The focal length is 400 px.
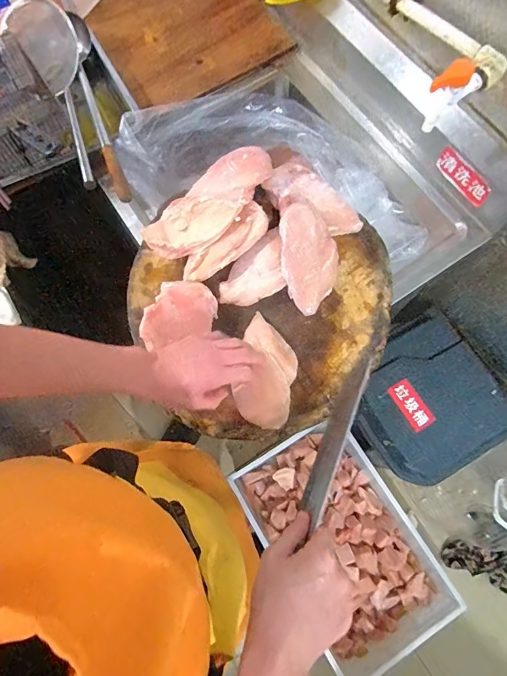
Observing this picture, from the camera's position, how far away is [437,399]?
1.00 metres

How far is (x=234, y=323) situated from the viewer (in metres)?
0.63

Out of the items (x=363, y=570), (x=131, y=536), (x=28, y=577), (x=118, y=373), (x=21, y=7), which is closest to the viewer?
(x=28, y=577)

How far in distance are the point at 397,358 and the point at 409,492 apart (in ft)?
1.89

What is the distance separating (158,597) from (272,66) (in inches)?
37.82

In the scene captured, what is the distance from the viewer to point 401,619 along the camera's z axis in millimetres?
1164

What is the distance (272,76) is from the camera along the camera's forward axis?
2.792 feet

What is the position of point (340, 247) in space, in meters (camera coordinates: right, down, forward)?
(0.143, -0.147, 0.647)

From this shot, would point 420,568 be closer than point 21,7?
No

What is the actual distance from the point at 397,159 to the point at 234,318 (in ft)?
1.56

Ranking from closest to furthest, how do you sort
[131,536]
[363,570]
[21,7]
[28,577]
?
[28,577] → [131,536] → [21,7] → [363,570]

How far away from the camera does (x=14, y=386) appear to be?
0.43m

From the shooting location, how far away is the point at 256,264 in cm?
61.8

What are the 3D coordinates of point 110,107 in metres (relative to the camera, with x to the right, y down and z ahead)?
(-0.322, -0.519, 0.890)

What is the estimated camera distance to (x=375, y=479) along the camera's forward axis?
4.144ft

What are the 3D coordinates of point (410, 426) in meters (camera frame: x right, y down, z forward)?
(0.382, 0.216, 0.963)

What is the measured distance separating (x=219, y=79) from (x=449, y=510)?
1.37 metres

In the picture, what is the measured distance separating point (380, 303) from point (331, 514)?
0.85 m

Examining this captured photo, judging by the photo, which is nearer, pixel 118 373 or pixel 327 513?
pixel 118 373

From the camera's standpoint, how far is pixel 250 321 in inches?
24.42

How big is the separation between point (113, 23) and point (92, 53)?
0.468ft

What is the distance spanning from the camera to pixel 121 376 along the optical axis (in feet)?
1.57

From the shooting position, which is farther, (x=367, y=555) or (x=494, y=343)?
(x=367, y=555)
